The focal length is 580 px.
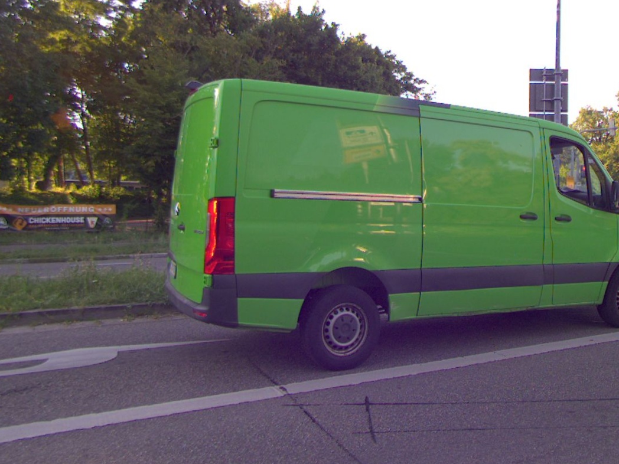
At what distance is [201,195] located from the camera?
4631 millimetres

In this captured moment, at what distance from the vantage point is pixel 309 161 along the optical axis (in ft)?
16.0

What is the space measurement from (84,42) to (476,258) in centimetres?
4324

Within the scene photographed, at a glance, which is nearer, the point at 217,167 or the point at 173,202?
the point at 217,167

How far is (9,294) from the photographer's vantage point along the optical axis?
23.9 ft

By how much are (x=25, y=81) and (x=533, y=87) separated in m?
23.9

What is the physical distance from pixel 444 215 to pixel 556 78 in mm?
28789

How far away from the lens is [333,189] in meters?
4.94

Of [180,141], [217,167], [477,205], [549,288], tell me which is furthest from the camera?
[549,288]

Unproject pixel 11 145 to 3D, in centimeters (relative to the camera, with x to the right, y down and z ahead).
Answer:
(-1034, -300, 2239)

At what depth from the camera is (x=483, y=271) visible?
216 inches

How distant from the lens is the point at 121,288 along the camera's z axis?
7.76 m

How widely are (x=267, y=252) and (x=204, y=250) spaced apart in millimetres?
474

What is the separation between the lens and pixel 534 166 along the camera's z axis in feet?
18.9

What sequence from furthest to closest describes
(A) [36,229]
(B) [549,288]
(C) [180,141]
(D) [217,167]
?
1. (A) [36,229]
2. (B) [549,288]
3. (C) [180,141]
4. (D) [217,167]

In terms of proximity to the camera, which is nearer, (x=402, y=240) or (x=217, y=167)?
(x=217, y=167)

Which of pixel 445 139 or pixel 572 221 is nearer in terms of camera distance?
pixel 445 139

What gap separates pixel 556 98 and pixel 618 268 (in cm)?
2656

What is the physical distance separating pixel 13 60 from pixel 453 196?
77.0 feet

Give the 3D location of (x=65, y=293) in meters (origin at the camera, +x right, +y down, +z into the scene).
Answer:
(-2.87, 0.69, 7.61)

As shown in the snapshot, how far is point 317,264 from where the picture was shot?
485 cm

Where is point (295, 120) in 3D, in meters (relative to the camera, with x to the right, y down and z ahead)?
(-0.10, -0.88, 4.82)

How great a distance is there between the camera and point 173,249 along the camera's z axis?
5242mm
